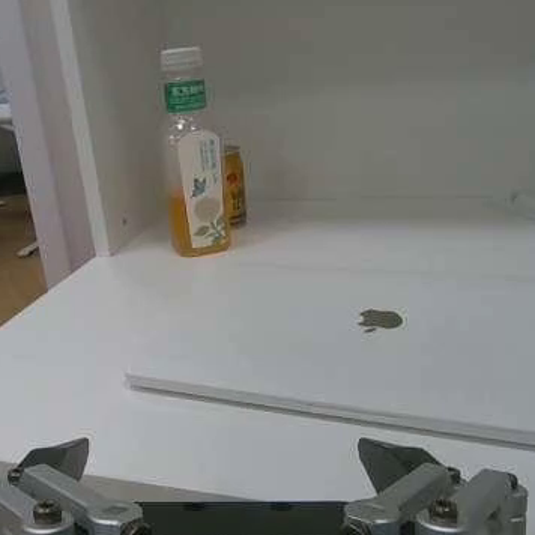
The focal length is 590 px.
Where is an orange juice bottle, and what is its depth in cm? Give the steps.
Position in the image: (194, 148)
Edges: (183, 49), (202, 254)
Size in pixels = √((202 − 183)² + (254 − 49)²) = 206 px
Physical size ≈ 20.0 cm
Distance from the camera = focal length × physical size / size in pixels = 590 × 20.0 / 206 = 57.3 cm
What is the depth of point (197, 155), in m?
0.58
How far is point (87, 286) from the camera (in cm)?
58.0
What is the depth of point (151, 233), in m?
0.72
